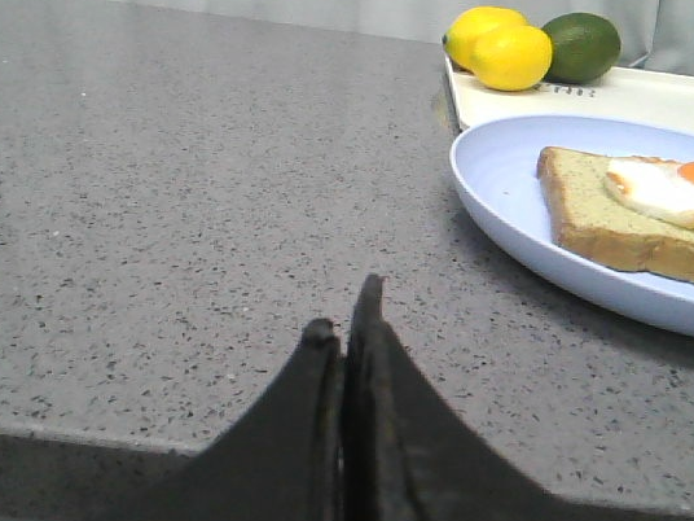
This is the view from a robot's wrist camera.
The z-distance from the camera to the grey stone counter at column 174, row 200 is 323 mm.
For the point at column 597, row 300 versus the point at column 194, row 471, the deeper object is the point at column 597, row 300.
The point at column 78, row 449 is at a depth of 190 mm.
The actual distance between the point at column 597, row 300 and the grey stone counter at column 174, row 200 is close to 205 mm.
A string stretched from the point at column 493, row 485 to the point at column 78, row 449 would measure 155 mm.
